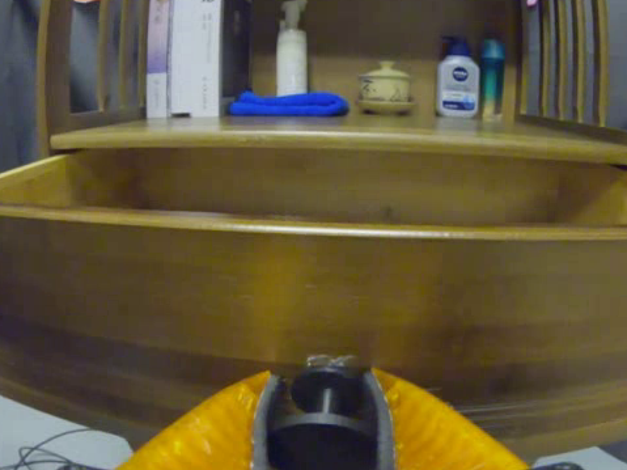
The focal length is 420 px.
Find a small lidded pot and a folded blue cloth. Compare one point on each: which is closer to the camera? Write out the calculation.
Small lidded pot: pixel (385, 84), depth ≈ 54.5 cm
Folded blue cloth: pixel (287, 105), depth ≈ 49.5 cm
Comparison: 49.5 < 54.5
Closer to the camera: folded blue cloth
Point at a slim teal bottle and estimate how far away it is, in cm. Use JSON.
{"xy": [494, 75], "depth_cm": 58.2}
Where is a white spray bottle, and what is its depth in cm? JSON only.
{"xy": [293, 50], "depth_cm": 56.5}
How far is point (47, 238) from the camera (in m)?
0.13
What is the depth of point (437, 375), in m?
0.14
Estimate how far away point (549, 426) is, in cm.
15.2
